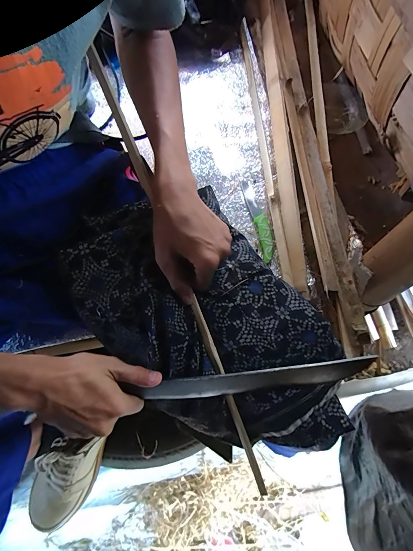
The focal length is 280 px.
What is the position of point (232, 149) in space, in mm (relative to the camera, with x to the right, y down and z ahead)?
(52, -257, 581)

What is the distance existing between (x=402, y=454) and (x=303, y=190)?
477 mm

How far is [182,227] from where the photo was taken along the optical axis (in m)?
0.289

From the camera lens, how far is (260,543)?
2.552ft

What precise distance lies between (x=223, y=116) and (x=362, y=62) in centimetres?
26.6

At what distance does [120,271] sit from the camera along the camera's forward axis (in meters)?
0.328

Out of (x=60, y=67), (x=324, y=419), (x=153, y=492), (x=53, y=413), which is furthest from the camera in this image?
(x=153, y=492)

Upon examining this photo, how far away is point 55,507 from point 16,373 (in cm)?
35.8

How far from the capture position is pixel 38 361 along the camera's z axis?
28.9cm

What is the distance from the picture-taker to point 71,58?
233mm

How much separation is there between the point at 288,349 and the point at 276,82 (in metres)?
0.566

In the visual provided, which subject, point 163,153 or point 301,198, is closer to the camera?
point 163,153

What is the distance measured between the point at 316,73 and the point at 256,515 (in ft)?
3.780

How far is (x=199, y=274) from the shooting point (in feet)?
1.002

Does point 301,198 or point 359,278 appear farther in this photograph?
point 301,198

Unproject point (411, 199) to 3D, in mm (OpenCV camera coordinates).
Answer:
(363, -135, 504)

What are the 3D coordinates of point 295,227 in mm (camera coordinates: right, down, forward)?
(154, -83, 490)

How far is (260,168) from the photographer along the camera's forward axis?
565mm

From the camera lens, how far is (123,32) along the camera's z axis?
336mm

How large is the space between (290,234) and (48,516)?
62.3 cm

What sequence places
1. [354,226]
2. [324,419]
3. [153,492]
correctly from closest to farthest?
1. [324,419]
2. [354,226]
3. [153,492]

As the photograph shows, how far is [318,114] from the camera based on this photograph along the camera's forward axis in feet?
1.978
